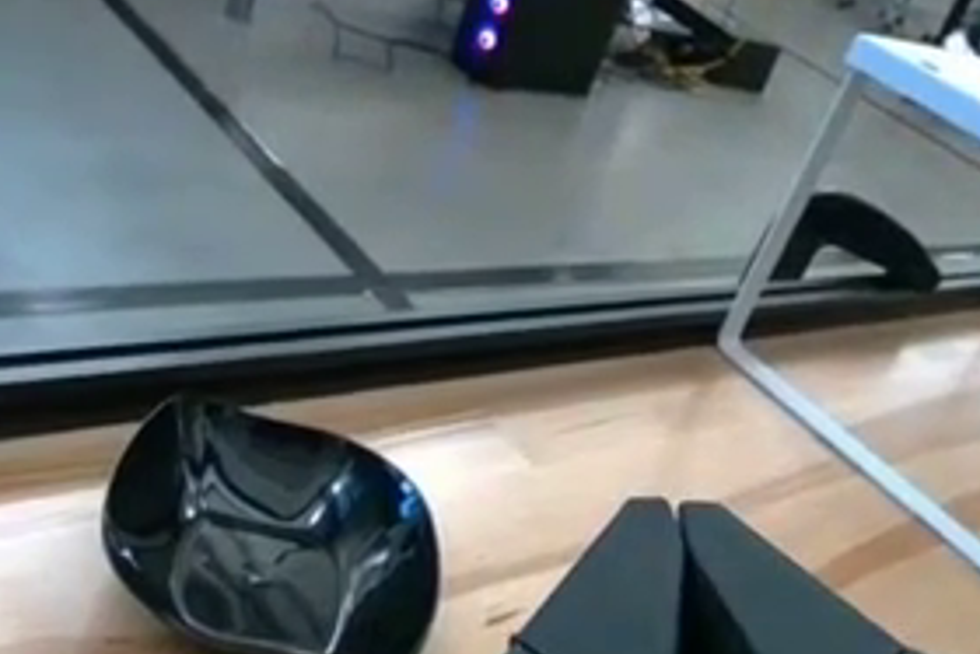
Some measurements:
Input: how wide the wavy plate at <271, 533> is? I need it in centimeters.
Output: It measures about 8.5 cm.
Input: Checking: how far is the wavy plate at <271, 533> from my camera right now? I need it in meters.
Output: It's roughly 0.300 m from the lens.
